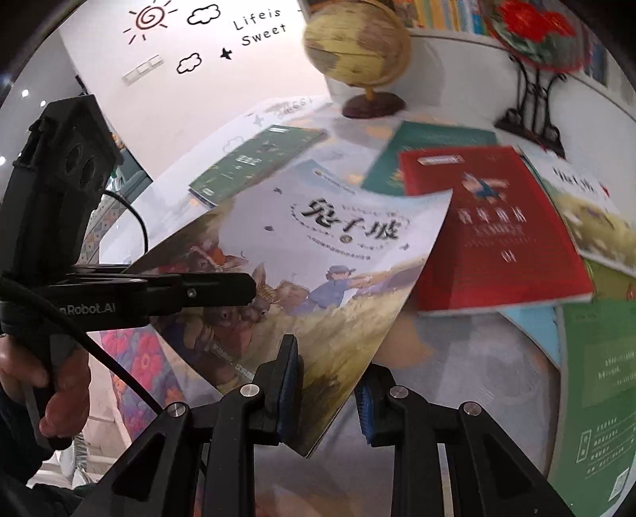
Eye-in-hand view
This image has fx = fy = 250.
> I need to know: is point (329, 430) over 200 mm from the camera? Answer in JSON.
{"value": false}
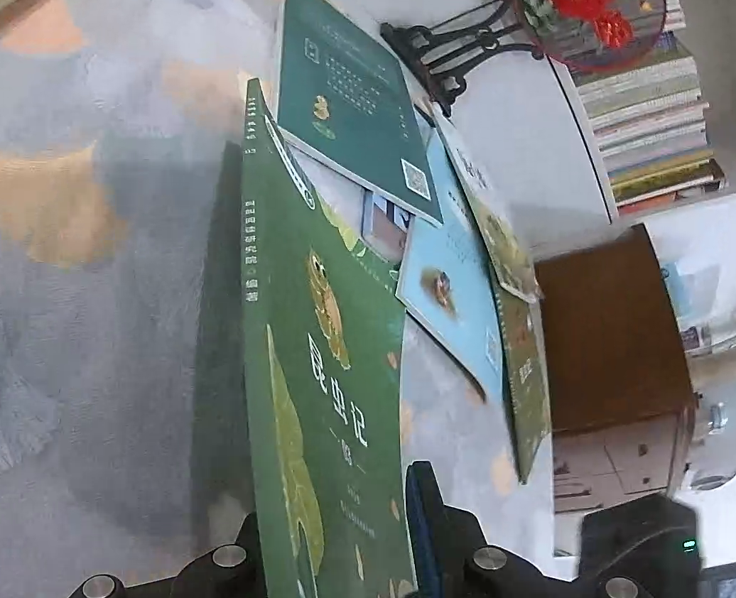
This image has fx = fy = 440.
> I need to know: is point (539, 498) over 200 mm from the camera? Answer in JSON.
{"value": true}
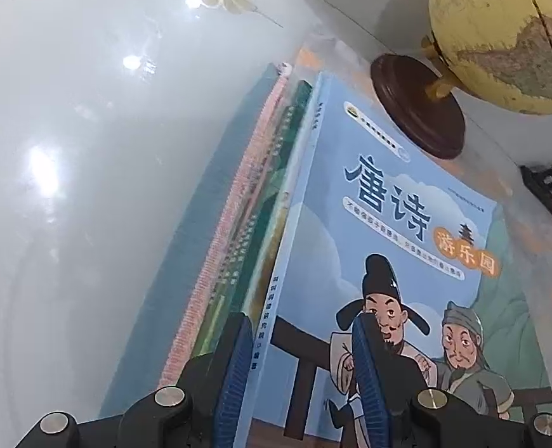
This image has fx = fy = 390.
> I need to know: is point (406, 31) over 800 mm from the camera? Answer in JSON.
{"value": false}
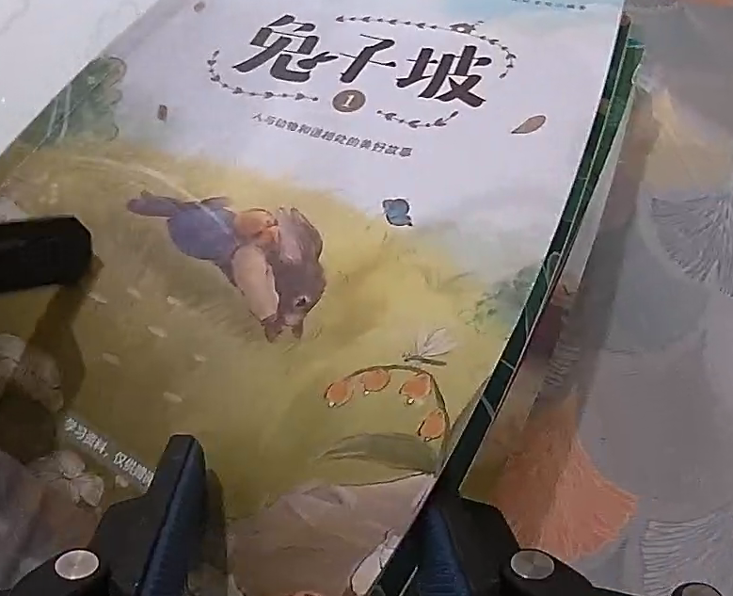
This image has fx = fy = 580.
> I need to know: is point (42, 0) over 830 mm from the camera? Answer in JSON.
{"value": false}
